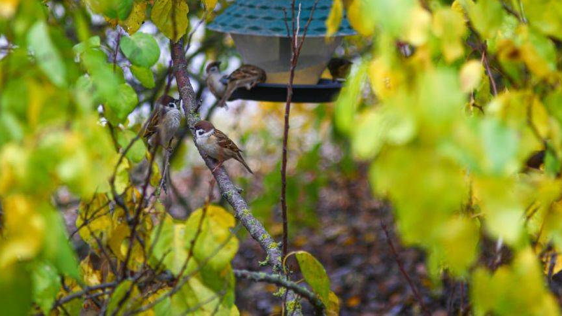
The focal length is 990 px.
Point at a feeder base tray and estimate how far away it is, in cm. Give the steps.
Pixel: (298, 93)
Edges: (229, 98), (341, 87)
Size in pixels = sqrt((341 - 229)^2 + (98 - 87)^2) = 113 px
Real size: about 21.0 cm
Distance from the camera = focal length * real size / size in pixels = 990 * 21.0 / 113 = 184.0 cm
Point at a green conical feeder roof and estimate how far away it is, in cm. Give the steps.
Pixel: (273, 5)
Edges: (208, 26), (332, 2)
Size in pixels = sqrt((332 - 208)^2 + (26 - 2)^2) = 126 px
Real size: about 23.9 cm
Distance from the camera = focal length * real size / size in pixels = 990 * 23.9 / 126 = 187.8 cm
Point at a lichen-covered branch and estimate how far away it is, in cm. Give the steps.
Pixel: (223, 175)
Edges: (172, 45), (295, 312)
Size in pixels = sqrt((295 - 172)^2 + (312 - 45)^2) = 294 px
Real size: about 46.1 cm
Distance from the camera = focal length * real size / size in pixels = 990 * 46.1 / 294 = 155.2 cm
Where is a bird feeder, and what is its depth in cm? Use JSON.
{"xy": [274, 40], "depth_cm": 198.0}
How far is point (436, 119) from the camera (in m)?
0.930
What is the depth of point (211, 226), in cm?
112.8
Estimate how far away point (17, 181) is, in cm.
95.0
